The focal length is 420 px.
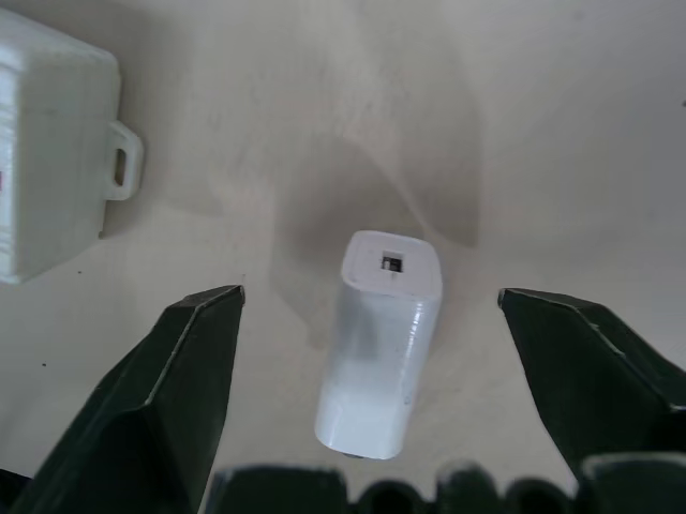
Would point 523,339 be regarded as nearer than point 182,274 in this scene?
Yes

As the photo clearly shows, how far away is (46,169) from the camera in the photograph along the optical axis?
0.096 m

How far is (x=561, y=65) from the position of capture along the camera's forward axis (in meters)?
0.106

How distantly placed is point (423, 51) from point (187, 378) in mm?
95

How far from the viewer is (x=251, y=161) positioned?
125 millimetres

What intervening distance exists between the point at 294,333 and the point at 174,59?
0.091 meters

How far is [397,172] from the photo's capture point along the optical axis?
4.78 inches

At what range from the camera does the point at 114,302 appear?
147 mm

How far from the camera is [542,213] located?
12.0 centimetres

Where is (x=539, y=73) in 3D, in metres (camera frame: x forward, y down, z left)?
(0.107, -0.046, -0.051)

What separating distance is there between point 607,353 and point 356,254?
6.0 cm

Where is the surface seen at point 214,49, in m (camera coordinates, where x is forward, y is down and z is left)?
(0.113, -0.055, 0.032)

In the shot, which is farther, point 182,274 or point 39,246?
point 182,274

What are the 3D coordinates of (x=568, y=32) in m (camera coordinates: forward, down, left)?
(0.103, -0.055, -0.057)

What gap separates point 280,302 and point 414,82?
79 mm

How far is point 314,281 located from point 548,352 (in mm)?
74

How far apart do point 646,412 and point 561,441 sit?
0.023 meters

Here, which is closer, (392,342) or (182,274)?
(392,342)

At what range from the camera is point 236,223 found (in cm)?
13.3

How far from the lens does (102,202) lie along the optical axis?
12.4 cm

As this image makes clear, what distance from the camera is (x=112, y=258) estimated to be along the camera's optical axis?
141 mm
